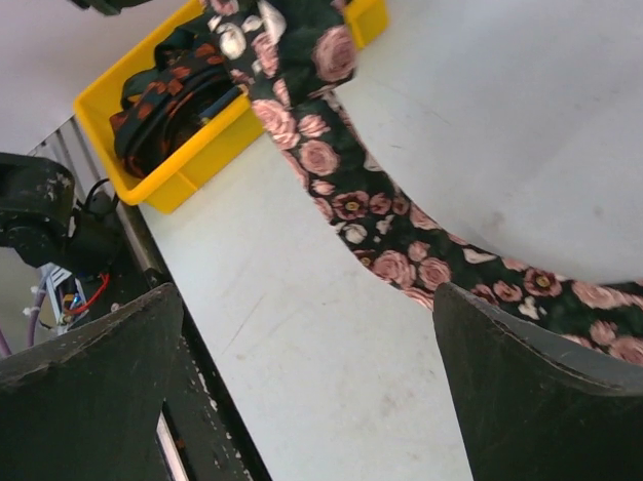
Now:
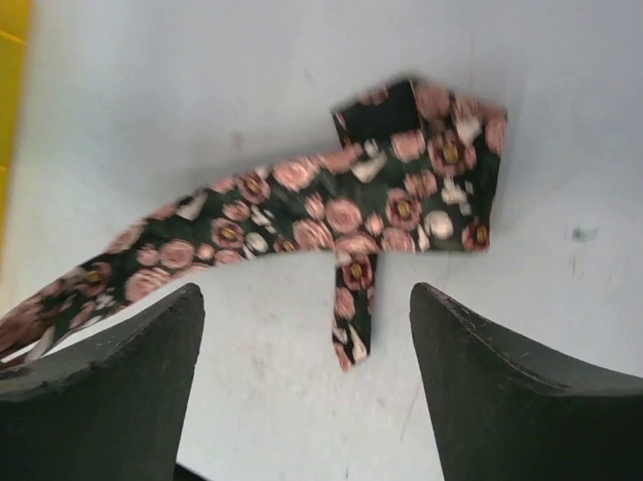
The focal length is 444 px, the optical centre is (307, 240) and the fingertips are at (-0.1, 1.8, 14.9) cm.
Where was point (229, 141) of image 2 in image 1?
[490, 215]
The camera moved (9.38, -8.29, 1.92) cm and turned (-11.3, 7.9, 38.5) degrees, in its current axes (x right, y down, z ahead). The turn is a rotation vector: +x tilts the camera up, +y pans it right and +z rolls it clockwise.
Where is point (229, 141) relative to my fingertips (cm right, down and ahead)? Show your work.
Same point in image 1: (490, 215)
Lens distortion: small
With the camera's turn undone = (490, 215) rotated by (11.3, -7.9, -38.5) degrees = (350, 42)
Shift in x = 350 - 229 = 121 px
Pixels from centre = 350 - 307 = 43 px
Depth = (focal length * move right - pixels from centre * move ahead) / shift = (444 * 9.38 - 43 * 1.92) / 121 = (4164.72 - 82.56) / 121 = 4082.16 / 121 = 33.7 cm
Right of the camera = (x - centre x) * depth / focal length = (229 - 307) * 33.7 / 444 = -5.9 cm
Down from the camera = (y - centre y) * depth / focal length = (141 - 240) * 33.7 / 444 = -7.5 cm
Offset = (right, down, depth) - fingertips = (-5.9, -7.5, 33.7) - (-0.1, 1.8, 14.9) = (-5.8, -9.3, 18.8) cm
Would the fingertips close on that exact spot? no
